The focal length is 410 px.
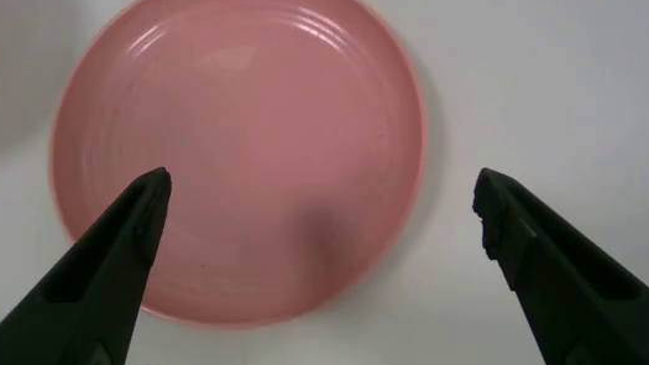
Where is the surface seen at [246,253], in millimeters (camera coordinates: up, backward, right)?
(-34, -187, -37)

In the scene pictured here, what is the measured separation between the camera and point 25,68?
0.708 ft

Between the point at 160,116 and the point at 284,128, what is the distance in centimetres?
6.6

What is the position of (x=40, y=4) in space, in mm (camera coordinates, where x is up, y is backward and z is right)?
(105, -226, -168)

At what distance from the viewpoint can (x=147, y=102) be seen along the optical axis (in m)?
0.205

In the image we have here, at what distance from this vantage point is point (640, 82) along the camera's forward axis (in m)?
0.203

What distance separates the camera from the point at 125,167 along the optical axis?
197 mm

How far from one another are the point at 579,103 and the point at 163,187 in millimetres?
194

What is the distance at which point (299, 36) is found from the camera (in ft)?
0.672

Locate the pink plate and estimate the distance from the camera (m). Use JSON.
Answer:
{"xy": [237, 141], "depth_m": 0.202}

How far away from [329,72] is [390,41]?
32 mm

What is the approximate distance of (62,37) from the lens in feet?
0.721

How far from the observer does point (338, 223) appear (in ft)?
0.612

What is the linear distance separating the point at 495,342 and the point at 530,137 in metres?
0.095

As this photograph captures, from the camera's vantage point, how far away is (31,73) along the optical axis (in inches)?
8.46
